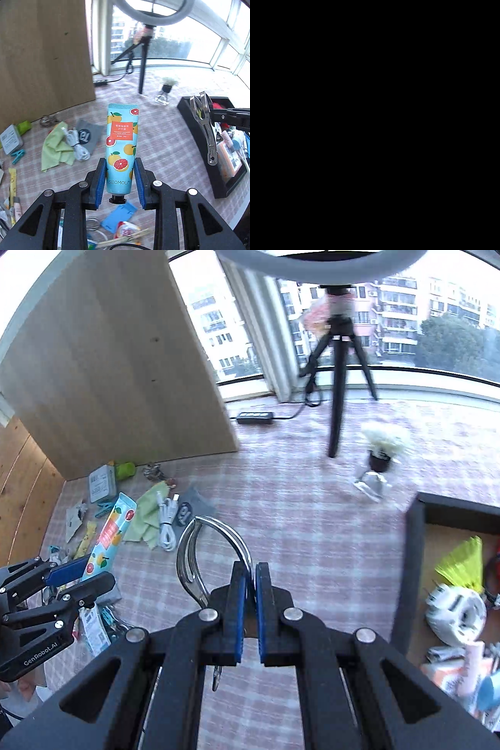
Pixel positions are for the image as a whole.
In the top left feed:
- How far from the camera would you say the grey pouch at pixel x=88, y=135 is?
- 26.8cm
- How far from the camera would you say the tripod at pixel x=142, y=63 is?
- 32.4cm
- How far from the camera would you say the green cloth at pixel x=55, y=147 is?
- 23.6cm
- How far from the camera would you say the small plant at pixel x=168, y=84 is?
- 30.9cm
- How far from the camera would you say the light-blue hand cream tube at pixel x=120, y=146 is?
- 11.4cm
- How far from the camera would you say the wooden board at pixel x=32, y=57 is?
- 17.1cm
